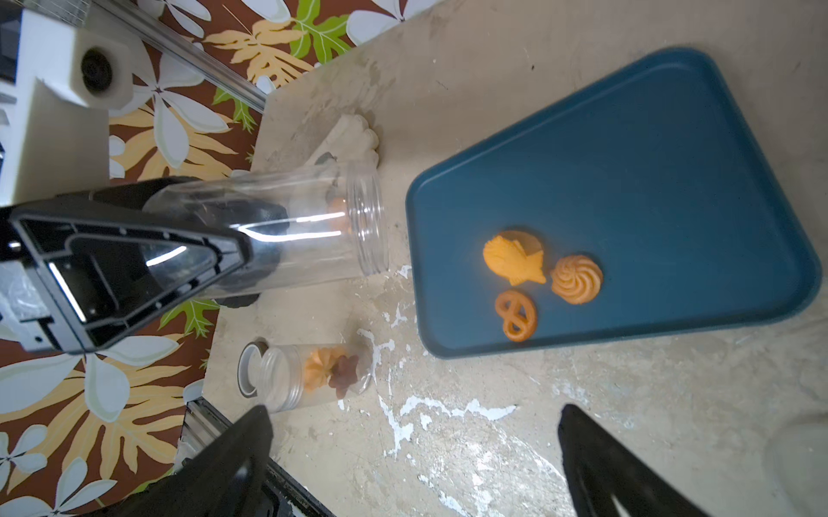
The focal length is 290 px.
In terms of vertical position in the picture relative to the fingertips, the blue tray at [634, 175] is further up.
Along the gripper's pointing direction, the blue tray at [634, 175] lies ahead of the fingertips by 19.8 centimetres.
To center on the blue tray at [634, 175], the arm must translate right.
